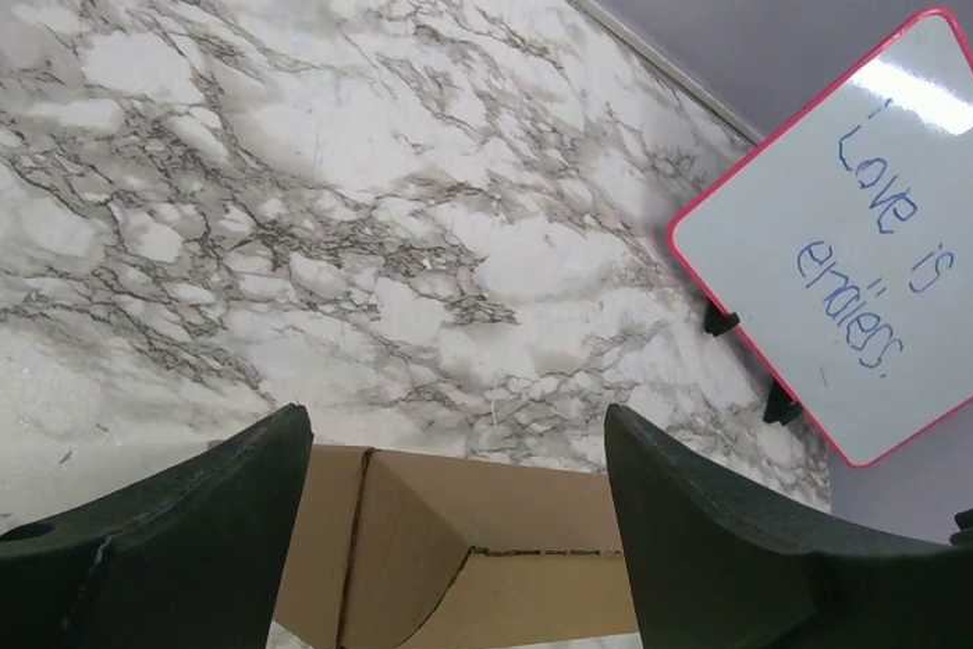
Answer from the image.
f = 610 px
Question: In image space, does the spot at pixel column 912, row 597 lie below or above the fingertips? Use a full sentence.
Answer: The spot at pixel column 912, row 597 appears below the fingertips in the picture.

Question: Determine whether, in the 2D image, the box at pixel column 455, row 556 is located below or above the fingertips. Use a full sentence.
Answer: The box at pixel column 455, row 556 appears below the fingertips in the 2D image.

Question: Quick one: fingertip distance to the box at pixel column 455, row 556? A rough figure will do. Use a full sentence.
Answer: From the end effector fingertips to the box at pixel column 455, row 556 it is 4 cm.

